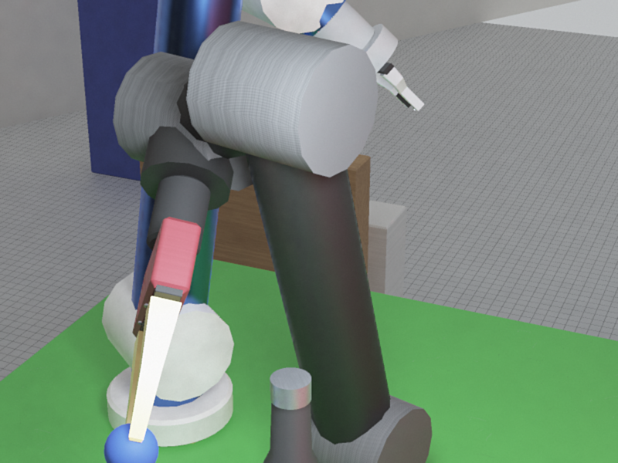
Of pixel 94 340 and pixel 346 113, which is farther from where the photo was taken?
pixel 94 340

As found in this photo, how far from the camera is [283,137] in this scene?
841mm

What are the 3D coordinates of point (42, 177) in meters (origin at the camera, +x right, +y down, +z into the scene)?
(-0.813, -0.164, 3.553)

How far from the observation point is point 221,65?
2.846 feet

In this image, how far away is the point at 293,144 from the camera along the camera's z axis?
83.8 centimetres

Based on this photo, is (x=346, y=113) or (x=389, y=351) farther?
(x=389, y=351)

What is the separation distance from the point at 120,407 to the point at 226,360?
0.129m

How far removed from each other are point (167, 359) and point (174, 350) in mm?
12

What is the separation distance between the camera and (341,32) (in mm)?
1277

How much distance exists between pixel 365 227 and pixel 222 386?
3.936 ft

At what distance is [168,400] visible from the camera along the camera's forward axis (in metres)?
1.281

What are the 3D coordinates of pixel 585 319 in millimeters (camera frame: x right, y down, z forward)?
(658, 208, 2764)

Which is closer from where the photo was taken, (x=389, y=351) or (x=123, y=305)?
(x=123, y=305)

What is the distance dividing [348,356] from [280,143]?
248 millimetres

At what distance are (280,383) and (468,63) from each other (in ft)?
12.959

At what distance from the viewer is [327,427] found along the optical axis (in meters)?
1.076

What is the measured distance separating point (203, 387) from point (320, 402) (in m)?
0.248

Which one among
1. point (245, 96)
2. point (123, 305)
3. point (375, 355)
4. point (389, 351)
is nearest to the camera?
point (245, 96)

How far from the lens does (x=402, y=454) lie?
109.6cm

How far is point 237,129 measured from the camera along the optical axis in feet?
2.848

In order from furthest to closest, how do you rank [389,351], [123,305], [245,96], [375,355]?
[389,351] > [123,305] > [375,355] > [245,96]

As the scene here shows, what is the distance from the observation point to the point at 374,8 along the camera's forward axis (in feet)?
15.782

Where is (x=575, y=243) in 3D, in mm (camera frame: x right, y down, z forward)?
(721, 32, 3142)
